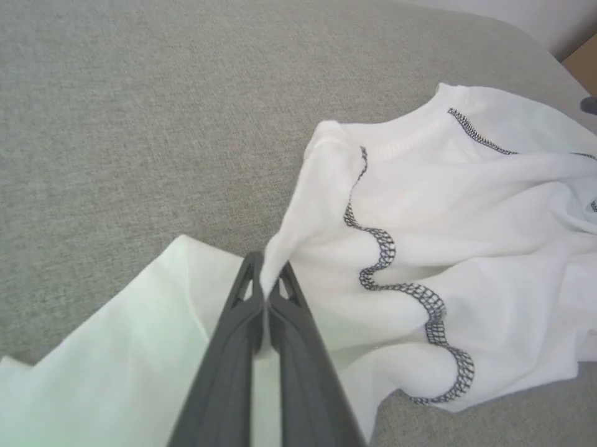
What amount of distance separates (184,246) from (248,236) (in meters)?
0.029

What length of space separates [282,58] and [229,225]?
0.145 metres

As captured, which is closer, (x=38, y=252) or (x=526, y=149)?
(x=38, y=252)

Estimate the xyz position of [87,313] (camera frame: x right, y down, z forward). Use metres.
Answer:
(-0.075, 0.032, 0.104)

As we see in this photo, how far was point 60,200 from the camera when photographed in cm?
11.8

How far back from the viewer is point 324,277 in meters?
0.136

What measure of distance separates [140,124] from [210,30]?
0.107 metres

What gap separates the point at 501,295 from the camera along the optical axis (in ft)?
0.480

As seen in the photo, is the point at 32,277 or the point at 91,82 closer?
the point at 32,277

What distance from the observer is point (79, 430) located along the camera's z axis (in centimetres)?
8.9

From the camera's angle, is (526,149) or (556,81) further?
(556,81)

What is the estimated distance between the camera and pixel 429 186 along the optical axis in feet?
0.594

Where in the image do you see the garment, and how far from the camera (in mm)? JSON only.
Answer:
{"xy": [502, 248], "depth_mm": 177}

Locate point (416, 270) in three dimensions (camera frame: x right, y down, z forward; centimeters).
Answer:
(5.8, 2.4, 15.7)

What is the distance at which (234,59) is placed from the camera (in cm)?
19.8

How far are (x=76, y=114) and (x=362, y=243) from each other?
150 millimetres

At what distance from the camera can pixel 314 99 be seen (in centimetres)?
20.1

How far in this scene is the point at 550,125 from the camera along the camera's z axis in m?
0.261
